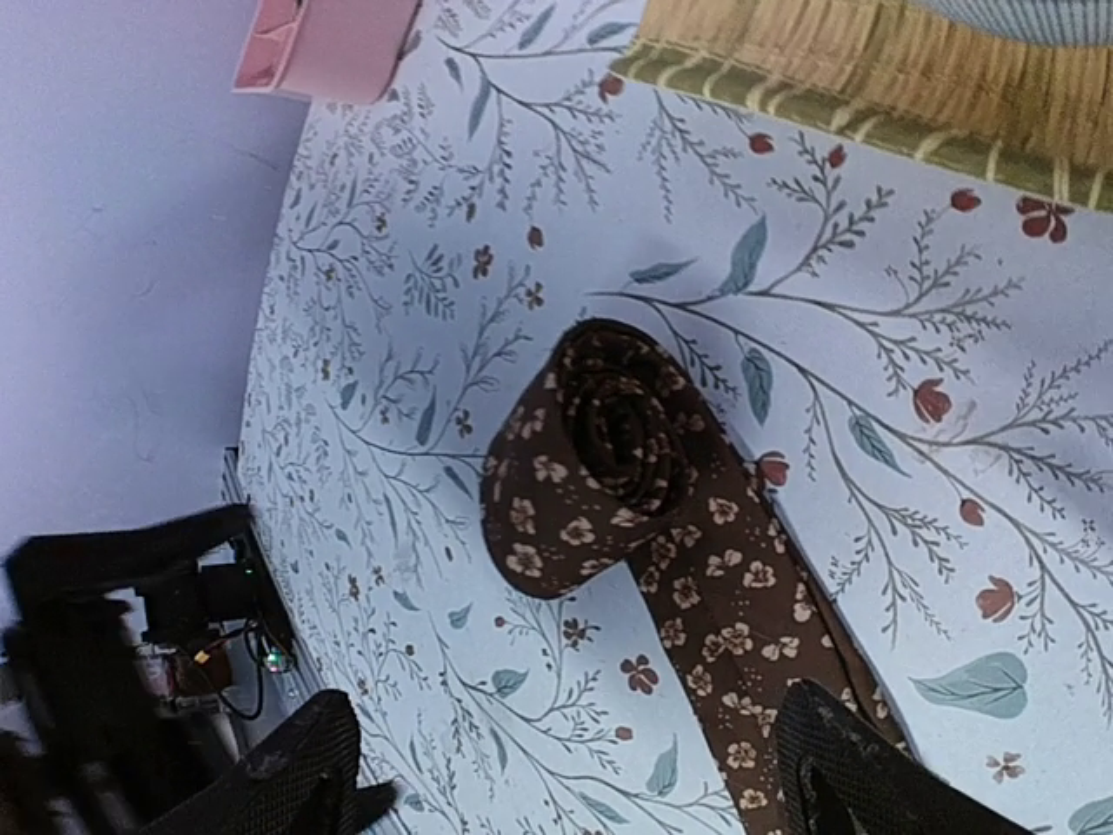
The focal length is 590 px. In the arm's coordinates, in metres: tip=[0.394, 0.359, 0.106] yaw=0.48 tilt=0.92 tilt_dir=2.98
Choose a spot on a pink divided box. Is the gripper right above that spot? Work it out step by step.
Pink divided box: at (310, 47)
Spot straight below the gripper: (796, 600)
Error right in the image ≈ -0.255 m
Error up in the image ≈ 0.307 m
Image right, in the arm's axes = (cos(yaw), sin(yaw)) = (cos(0.48), sin(0.48)) = (0.887, 0.462)
Image up, in the arm's axes = (-sin(yaw), cos(yaw)) = (-0.462, 0.887)
Move = error right · image right + error up · image up = -0.255 · (0.887, 0.462) + 0.307 · (-0.462, 0.887) = (-0.368, 0.154) m
Target = tip + move = (0.394, 0.359) + (-0.368, 0.154) = (0.026, 0.513) m
Distance to move = √((-0.368)² + 0.154²) = 0.399 m
Lined up (within 0.02 m)? 0.399 ≥ 0.02, so no
